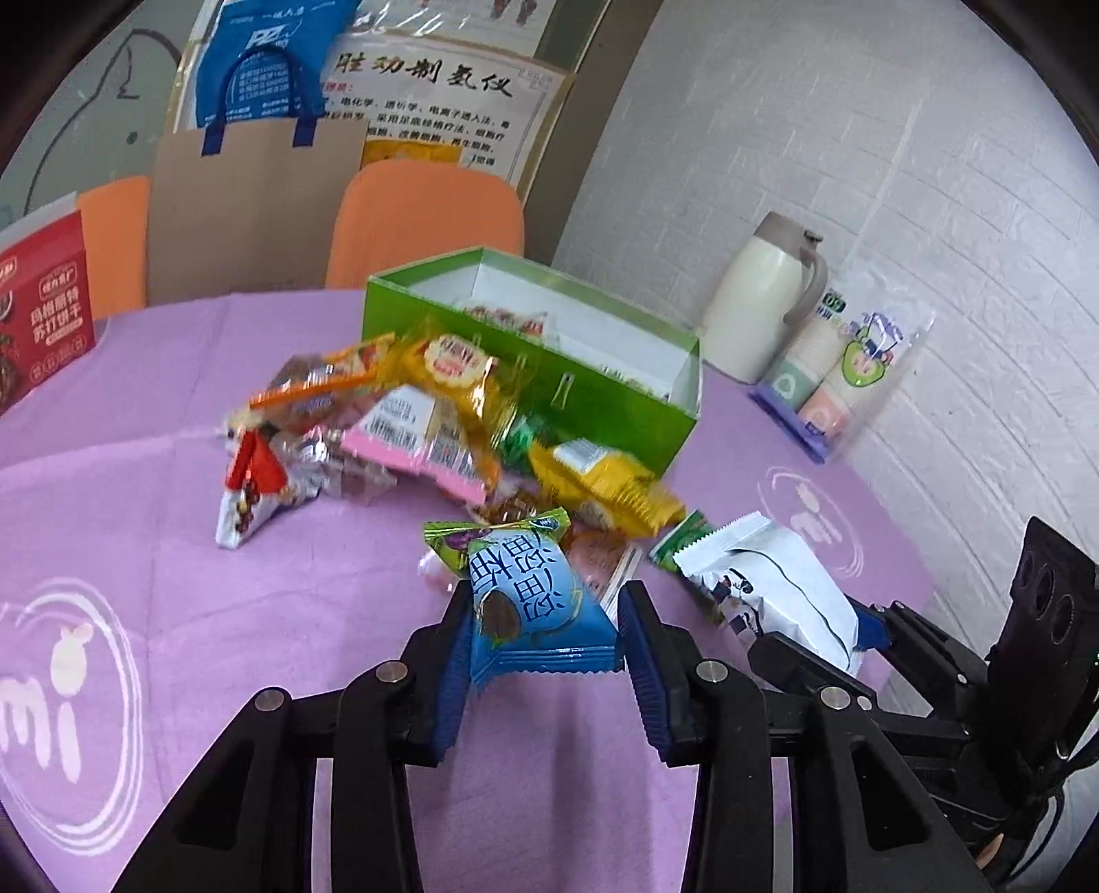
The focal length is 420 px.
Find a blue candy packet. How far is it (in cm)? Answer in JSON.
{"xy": [536, 615], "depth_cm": 11.1}
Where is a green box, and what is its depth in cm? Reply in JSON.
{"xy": [612, 345], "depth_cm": 47.0}
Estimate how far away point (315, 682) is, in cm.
14.8
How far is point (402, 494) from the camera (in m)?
0.240
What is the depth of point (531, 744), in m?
0.163
